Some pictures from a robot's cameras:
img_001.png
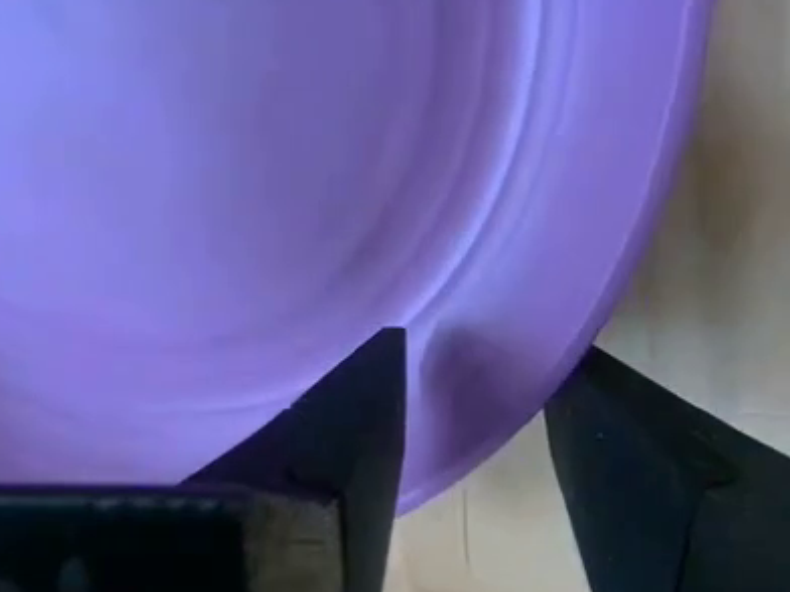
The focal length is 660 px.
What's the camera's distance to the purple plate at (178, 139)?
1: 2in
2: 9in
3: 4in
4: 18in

3

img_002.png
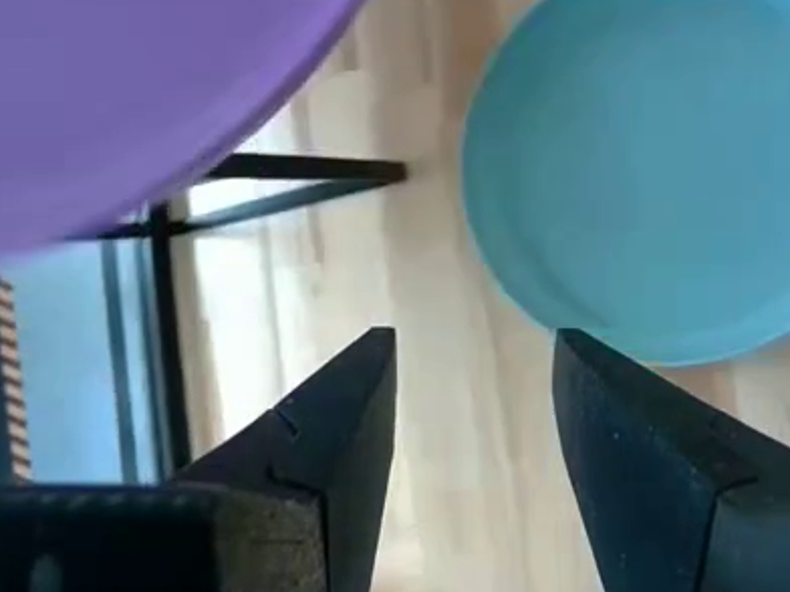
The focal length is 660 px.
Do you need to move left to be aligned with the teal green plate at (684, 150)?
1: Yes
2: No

2

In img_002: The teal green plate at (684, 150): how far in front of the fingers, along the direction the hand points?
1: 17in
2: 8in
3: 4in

2

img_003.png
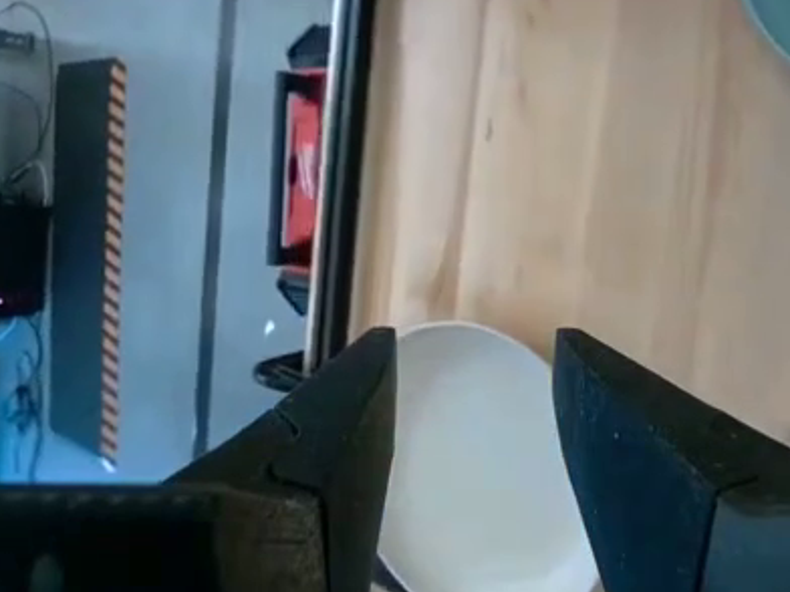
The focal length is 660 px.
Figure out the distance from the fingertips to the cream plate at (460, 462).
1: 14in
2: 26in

1

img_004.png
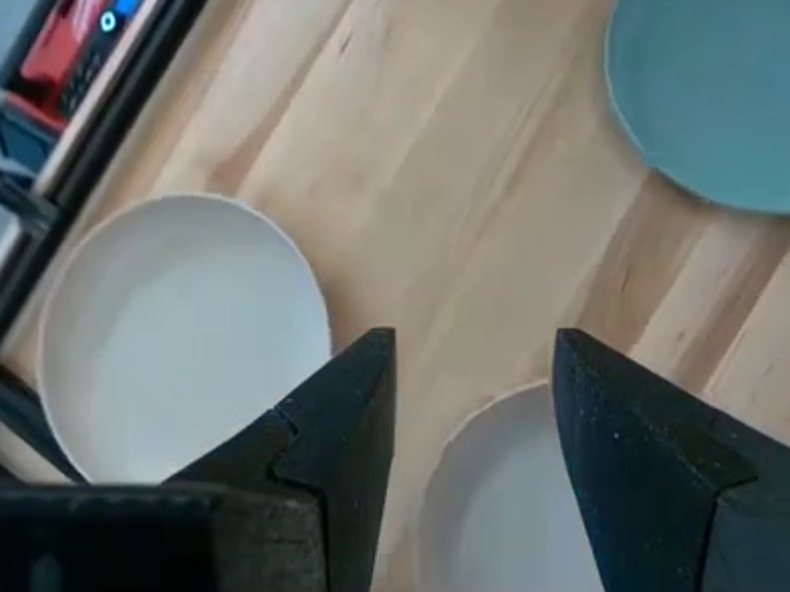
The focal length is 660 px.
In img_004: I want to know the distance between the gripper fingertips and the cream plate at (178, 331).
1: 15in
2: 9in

1

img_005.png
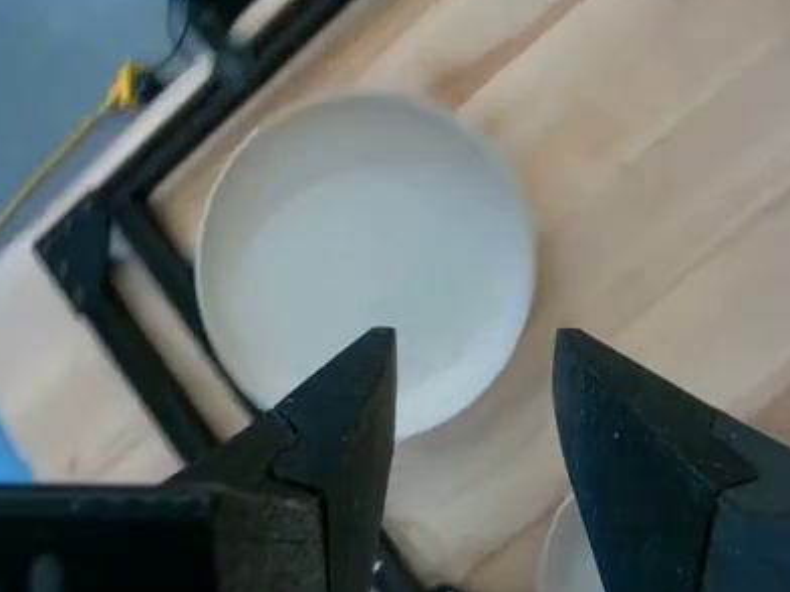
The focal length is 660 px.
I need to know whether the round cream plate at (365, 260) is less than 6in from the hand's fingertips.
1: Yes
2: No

2

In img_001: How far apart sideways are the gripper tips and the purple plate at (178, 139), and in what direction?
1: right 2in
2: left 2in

2

